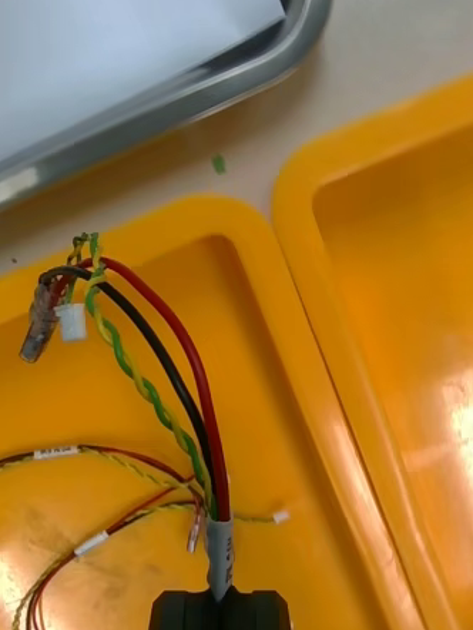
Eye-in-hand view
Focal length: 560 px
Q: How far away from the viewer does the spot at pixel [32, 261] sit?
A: 27.6 cm
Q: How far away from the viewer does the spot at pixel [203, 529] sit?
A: 30.6 cm
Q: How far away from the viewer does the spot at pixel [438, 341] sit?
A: 28.5 cm
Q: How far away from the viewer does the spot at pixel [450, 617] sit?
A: 25.0 cm
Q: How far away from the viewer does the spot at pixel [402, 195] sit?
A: 26.9 cm
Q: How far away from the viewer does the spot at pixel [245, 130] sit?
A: 26.2 cm
